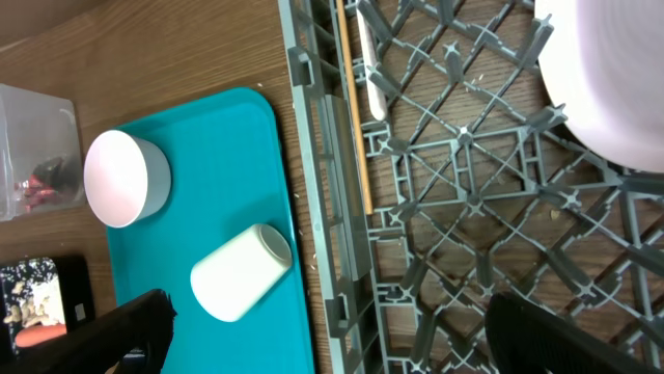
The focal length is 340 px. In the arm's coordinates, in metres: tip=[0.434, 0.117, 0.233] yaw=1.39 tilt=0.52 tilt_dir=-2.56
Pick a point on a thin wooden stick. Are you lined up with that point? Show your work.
Thin wooden stick: pixel (355, 114)
Spot straight below the gripper: (423, 210)
Gap right in the image ≈ -0.062 m
Gap up in the image ≈ 0.088 m
Image right, in the arm's axes = (cos(yaw), sin(yaw)) = (cos(1.39), sin(1.39)) = (0.180, 0.984)
Image up, in the arm's axes = (-sin(yaw), cos(yaw)) = (-0.984, 0.180)
Move = gap right * image right + gap up * image up = -0.062 * (0.180, 0.984) + 0.088 * (-0.984, 0.180) = (-0.098, -0.045) m
New position = tip + move = (0.434, 0.117) + (-0.098, -0.045) = (0.336, 0.072) m
Length of the move = sqrt((-0.098)^2 + (-0.045)^2) = 0.108 m
Lined up (within 0.02 m)? 0.108 >= 0.02, so no
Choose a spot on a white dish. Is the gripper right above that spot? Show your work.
White dish: pixel (613, 84)
Spot straight below the gripper: (423, 210)
Gap right in the image ≈ 0.118 m
Gap up in the image ≈ 0.092 m
Image right, in the arm's axes = (cos(yaw), sin(yaw)) = (cos(1.39), sin(1.39)) = (0.180, 0.984)
Image up, in the arm's axes = (-sin(yaw), cos(yaw)) = (-0.984, 0.180)
Move = gap right * image right + gap up * image up = 0.118 * (0.180, 0.984) + 0.092 * (-0.984, 0.180) = (-0.069, 0.133) m
New position = tip + move = (0.434, 0.117) + (-0.069, 0.133) = (0.365, 0.250) m
Length of the move = sqrt((-0.069)^2 + 0.133^2) = 0.150 m
Lined up (within 0.02 m)? 0.150 >= 0.02, so no
